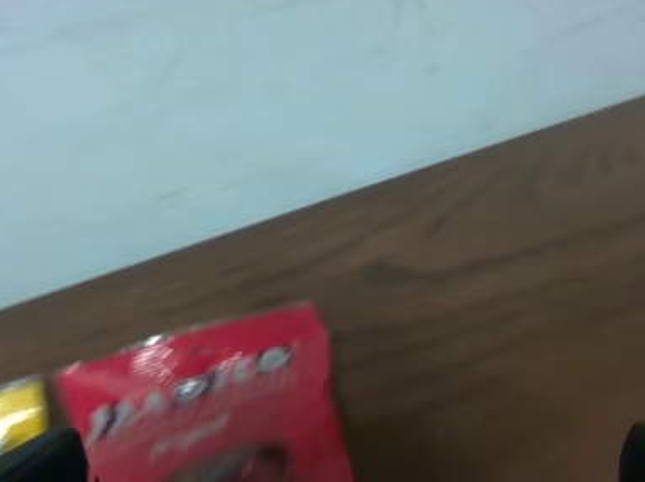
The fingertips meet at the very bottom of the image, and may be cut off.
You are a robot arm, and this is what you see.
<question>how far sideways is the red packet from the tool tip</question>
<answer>5.8cm to the left</answer>
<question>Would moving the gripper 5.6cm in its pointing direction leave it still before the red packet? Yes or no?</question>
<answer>Yes</answer>
